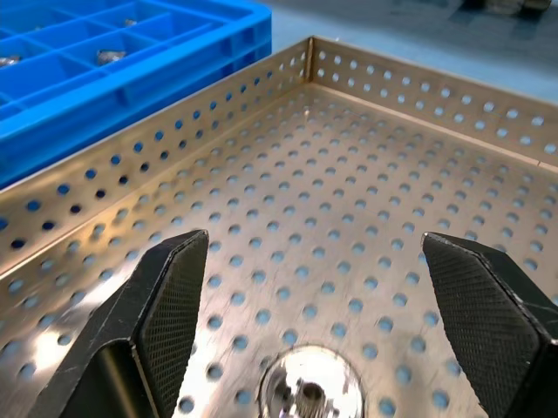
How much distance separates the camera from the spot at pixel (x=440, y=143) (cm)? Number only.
24.6
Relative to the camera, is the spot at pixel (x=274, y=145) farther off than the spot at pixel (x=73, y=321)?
Yes.
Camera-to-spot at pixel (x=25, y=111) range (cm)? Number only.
16.2
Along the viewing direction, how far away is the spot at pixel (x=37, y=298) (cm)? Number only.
15.9
